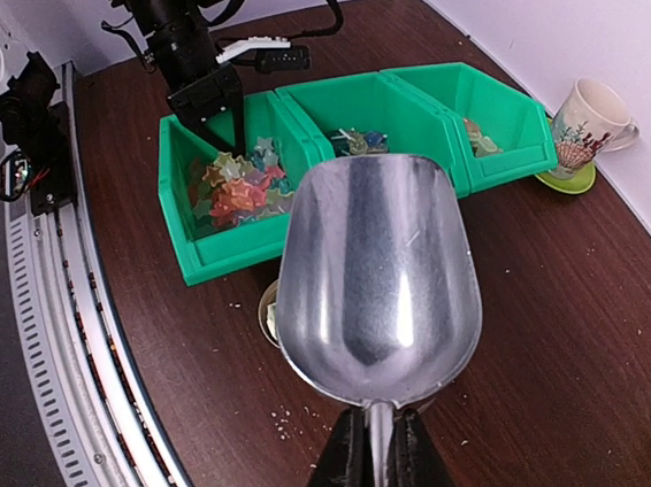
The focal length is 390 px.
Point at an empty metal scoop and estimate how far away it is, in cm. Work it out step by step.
Pixel: (378, 270)
Edge pixels: (276, 323), (481, 323)
Span in pixels = 481 - 276 = 205 px
Real span ≈ 5.5 cm
Depth = focal length × real span / span in pixels = 390 × 5.5 / 205 = 10.5 cm
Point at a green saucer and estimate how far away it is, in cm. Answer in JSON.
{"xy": [563, 185], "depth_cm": 52.3}
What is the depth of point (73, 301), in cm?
33.8
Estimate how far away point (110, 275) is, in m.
0.360
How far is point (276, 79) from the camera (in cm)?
54.8
